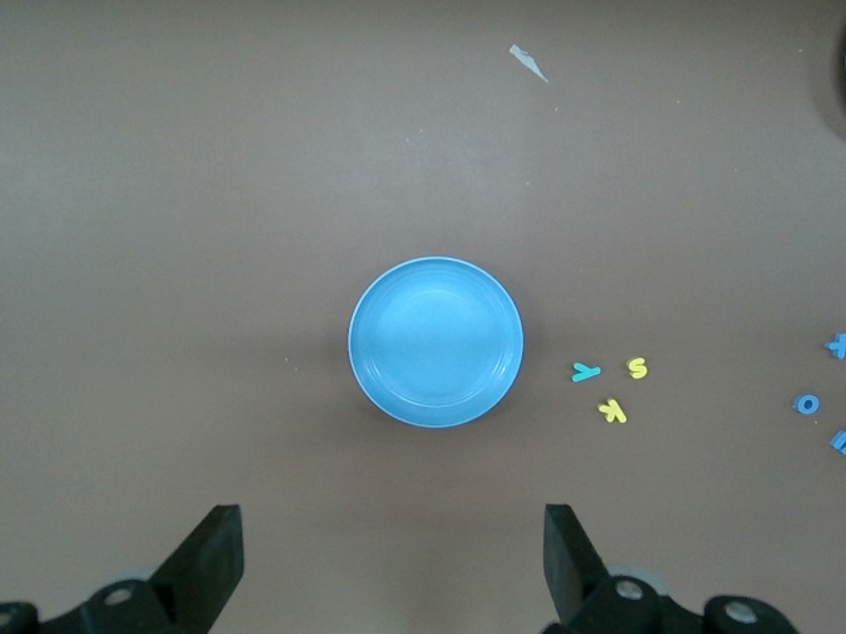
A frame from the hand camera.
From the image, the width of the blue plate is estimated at 0.20 m.
